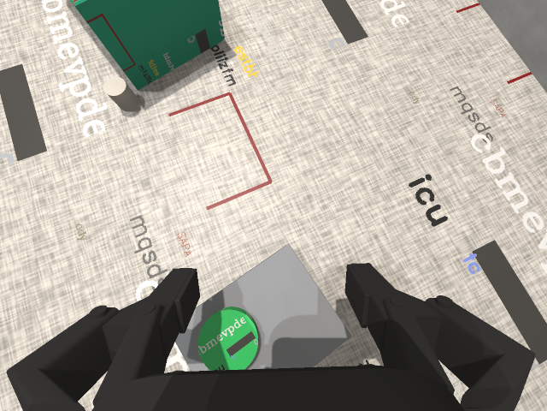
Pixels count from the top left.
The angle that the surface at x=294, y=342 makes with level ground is 0 deg.
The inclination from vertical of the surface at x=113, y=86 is 90 deg.
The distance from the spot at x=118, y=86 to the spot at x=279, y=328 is 0.199 meters.
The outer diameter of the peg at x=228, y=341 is 0.031 meters.
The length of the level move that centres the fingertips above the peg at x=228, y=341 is 0.039 meters.
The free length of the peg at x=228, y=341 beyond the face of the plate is 0.008 meters.
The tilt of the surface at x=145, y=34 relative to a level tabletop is 90 deg.
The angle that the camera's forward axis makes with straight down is 13 deg.
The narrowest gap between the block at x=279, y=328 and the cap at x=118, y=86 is 0.157 meters.
